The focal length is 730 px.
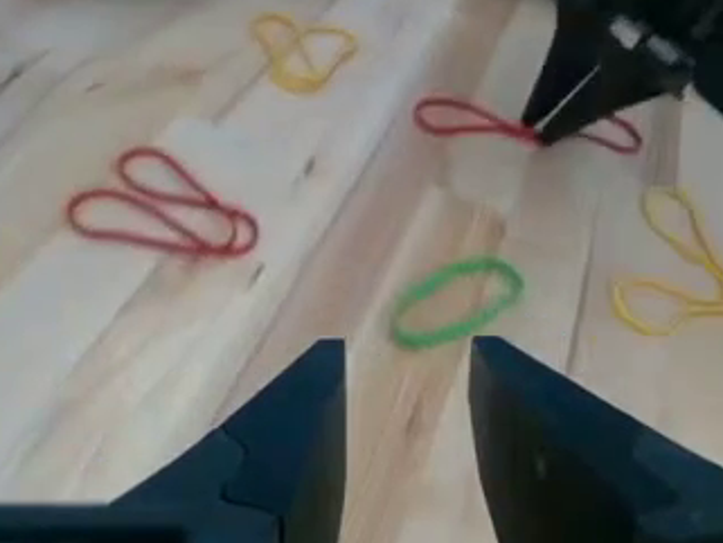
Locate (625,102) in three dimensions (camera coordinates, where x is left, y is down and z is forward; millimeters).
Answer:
(-145, -93, 400)

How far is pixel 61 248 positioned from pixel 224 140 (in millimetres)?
104

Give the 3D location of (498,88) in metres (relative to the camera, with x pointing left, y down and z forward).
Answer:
(-0.087, -0.117, 0.463)

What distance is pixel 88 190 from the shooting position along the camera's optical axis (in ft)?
1.06

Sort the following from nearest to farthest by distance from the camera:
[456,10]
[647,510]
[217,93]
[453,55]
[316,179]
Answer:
[647,510], [316,179], [217,93], [453,55], [456,10]

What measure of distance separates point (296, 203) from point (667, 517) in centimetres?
30.1

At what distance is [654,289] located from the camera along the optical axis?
372mm

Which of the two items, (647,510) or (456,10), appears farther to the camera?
(456,10)

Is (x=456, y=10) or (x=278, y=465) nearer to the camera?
(x=278, y=465)

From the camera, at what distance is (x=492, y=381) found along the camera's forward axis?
94 millimetres

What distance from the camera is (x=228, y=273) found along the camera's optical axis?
12.32 inches

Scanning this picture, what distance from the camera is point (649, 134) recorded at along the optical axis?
1.545ft

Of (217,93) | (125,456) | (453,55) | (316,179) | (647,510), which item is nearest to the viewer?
(647,510)

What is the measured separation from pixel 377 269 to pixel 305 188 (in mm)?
58

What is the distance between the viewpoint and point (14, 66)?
367 mm

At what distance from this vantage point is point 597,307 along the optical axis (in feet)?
1.16

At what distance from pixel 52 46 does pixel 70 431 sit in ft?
0.76

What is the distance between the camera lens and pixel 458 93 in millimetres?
448

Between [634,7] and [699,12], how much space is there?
31 mm

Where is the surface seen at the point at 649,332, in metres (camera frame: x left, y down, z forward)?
(-0.138, 0.029, 0.352)

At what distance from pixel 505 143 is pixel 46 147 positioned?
249mm

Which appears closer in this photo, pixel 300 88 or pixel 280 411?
pixel 280 411

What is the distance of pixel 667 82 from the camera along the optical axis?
368 mm
